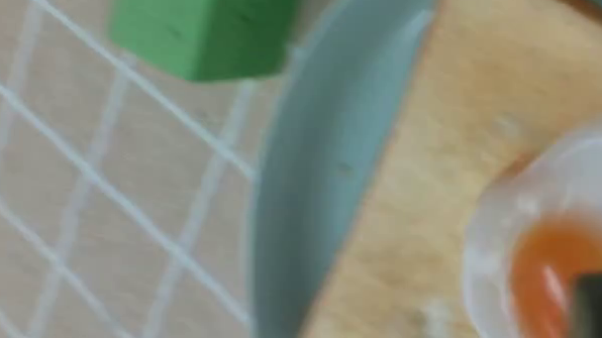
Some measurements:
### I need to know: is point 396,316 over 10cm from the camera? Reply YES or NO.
YES

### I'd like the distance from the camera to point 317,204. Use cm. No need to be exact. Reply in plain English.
Point 317,204 appears at a camera distance of 24cm.

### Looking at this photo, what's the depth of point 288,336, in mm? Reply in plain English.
Point 288,336 appears at a camera distance of 246mm.

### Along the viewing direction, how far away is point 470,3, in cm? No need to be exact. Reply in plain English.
Point 470,3 sits 19cm from the camera.

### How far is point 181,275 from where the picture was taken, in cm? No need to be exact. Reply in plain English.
Point 181,275 lies at roughly 29cm from the camera.

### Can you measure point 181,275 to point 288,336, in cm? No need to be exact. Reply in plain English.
The estimated distance from point 288,336 to point 181,275 is 6cm.

